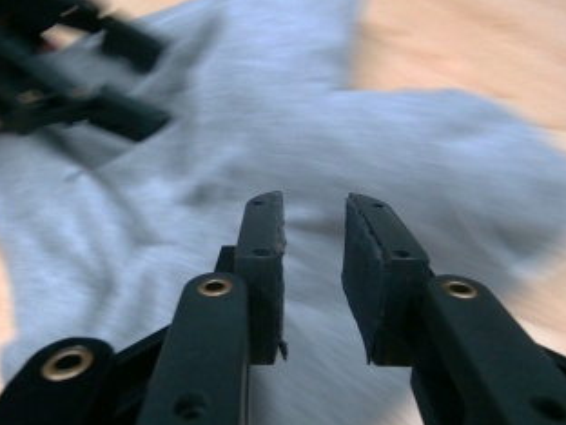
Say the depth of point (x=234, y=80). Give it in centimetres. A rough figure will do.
23
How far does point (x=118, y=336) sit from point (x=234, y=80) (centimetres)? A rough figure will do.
15
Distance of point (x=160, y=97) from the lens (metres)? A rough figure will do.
0.23
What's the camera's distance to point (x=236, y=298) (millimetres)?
70
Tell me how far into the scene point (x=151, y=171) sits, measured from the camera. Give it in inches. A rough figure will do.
8
